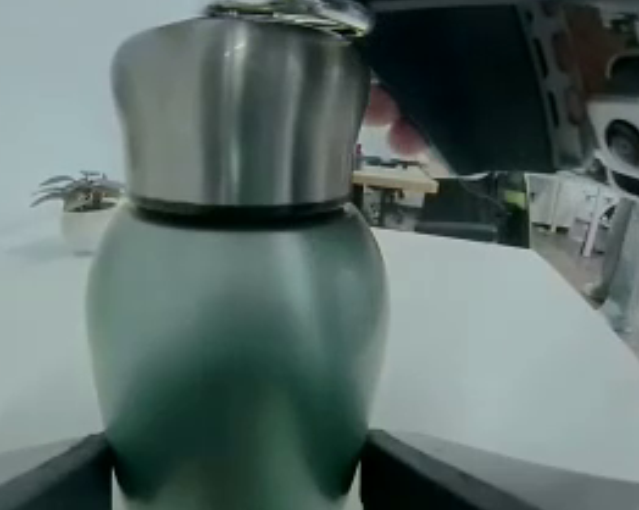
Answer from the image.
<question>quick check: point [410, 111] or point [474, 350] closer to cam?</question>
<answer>Point [410, 111]</answer>
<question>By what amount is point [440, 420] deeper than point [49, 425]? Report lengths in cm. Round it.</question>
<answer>4 cm</answer>
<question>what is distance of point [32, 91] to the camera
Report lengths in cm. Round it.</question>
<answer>35 cm</answer>
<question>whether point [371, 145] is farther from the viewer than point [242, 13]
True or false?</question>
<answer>True</answer>
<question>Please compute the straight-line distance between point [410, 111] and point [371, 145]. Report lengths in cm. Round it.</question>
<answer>264 cm</answer>
